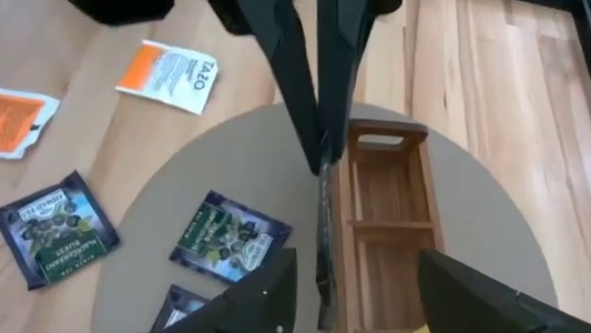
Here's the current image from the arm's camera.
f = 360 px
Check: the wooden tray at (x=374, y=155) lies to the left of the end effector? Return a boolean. False
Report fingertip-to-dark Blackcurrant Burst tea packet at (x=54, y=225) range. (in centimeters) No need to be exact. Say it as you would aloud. Twenty-seven centimetres
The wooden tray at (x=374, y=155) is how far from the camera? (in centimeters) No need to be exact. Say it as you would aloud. Thirty-two centimetres
